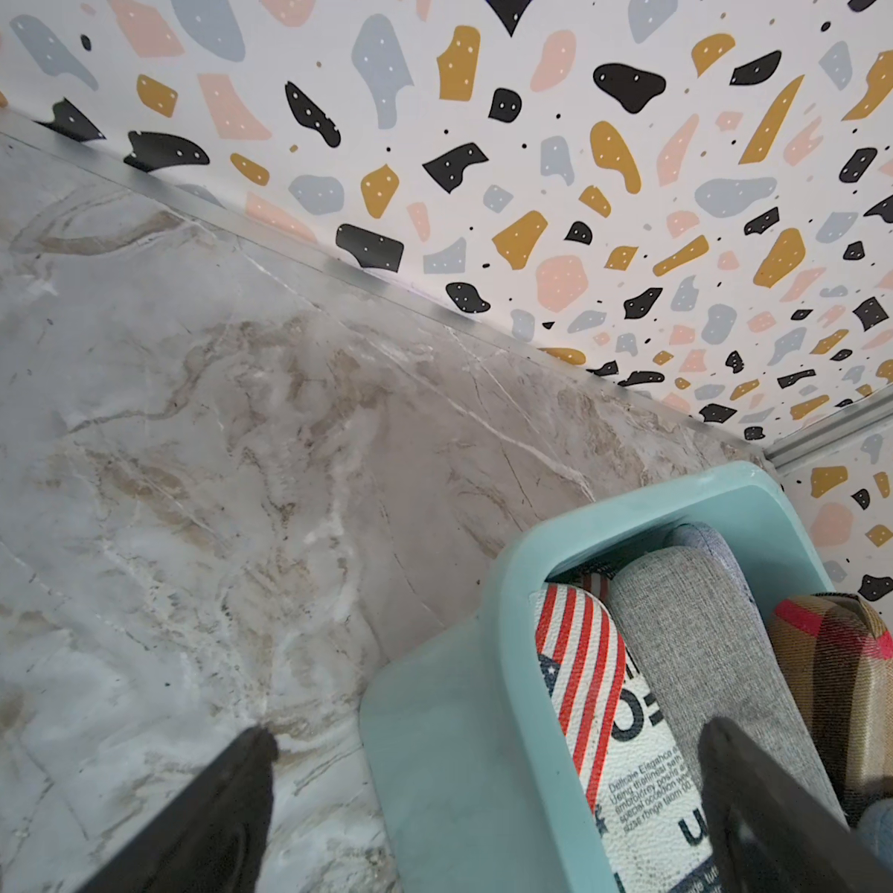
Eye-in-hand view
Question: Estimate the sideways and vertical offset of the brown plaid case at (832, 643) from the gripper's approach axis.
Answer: 17.0 cm to the right, then 9.5 cm down.

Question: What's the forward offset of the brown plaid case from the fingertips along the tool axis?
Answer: 11.9 cm.

